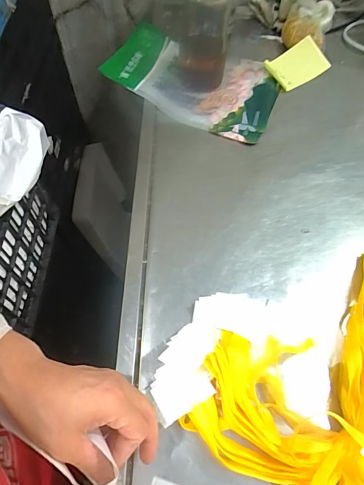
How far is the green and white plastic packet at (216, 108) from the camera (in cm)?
64.1
